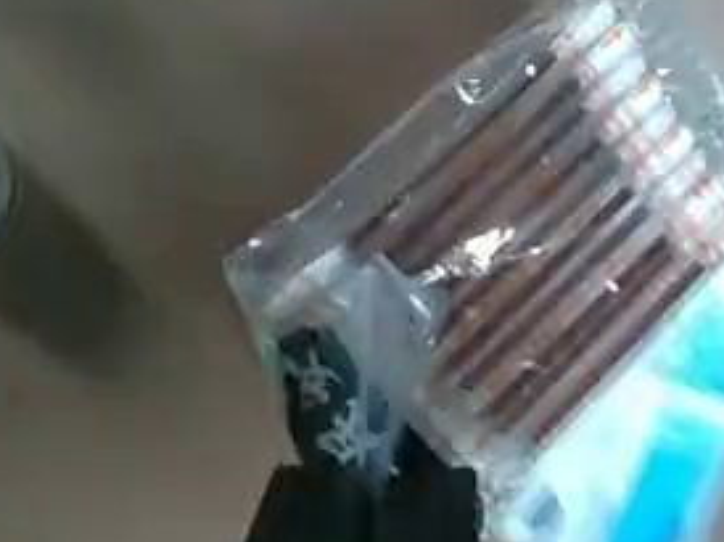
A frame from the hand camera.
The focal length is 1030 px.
(1) From where this photo was taken, how far away is the spot at (350, 138) (m)? Number only.
Solution: 0.209
(2) What's the distance to the spot at (70, 122) from the camera position (m)? Number only.
Solution: 0.211
(3) If you stretched a string from the spot at (70, 122) straight to the spot at (619, 440), how long would it be (m)? Number only.
Solution: 0.134
(4) distance the spot at (350, 138) and the spot at (80, 506)
(in m) Number only.
Solution: 0.101
(5) In this picture, how far from the camera is the spot at (669, 535) (m)? Number only.
Solution: 0.229
